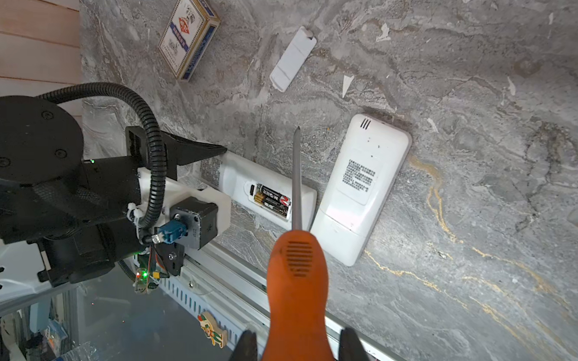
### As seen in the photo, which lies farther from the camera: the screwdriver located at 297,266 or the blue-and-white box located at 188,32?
The blue-and-white box

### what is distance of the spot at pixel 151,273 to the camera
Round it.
50 cm

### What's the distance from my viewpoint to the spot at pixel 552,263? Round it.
20 cm

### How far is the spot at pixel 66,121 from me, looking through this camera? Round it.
20 cm

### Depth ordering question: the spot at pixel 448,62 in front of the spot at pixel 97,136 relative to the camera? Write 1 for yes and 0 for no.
1

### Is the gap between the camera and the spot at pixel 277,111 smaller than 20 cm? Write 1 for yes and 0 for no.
0

